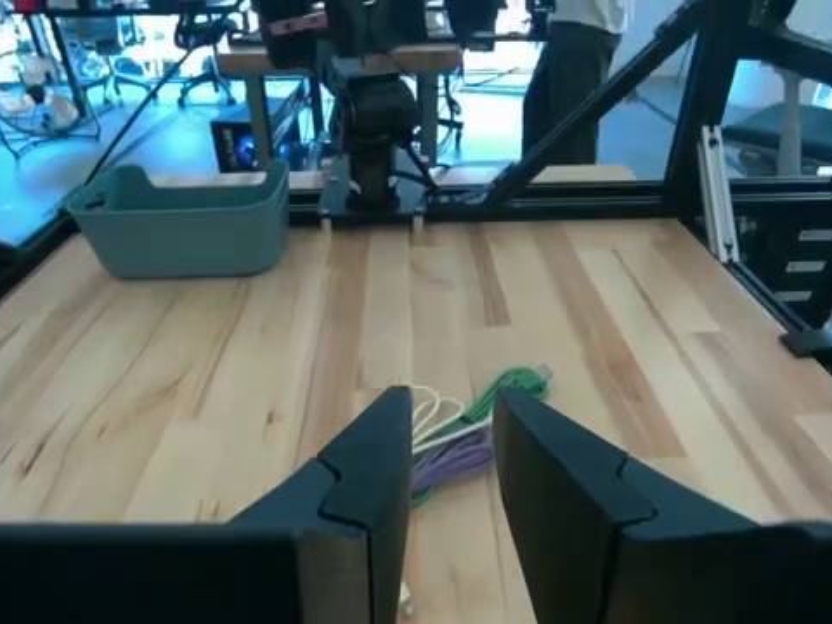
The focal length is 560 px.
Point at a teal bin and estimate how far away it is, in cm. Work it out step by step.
Position in the image: (189, 231)
Endpoints: (79, 224), (287, 217)
Size in pixels = sqrt((287 - 79)^2 + (224 - 217)^2) = 208 px
Physical size: about 20.1 cm
Depth = focal length * physical size / size in pixels = 560 * 20.1 / 208 = 54.1 cm
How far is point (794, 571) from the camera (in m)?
0.036
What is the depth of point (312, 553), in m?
0.037
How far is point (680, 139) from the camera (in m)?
0.633
